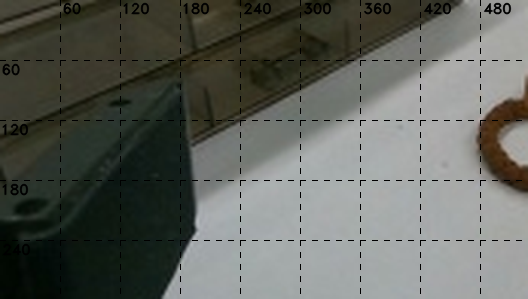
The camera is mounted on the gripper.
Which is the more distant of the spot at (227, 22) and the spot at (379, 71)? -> the spot at (379, 71)
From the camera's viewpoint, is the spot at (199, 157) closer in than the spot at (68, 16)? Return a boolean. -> false
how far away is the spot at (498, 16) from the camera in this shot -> ~31.3 centimetres
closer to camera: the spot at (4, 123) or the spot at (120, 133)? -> the spot at (120, 133)
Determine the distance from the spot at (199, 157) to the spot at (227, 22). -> ~5.0 centimetres
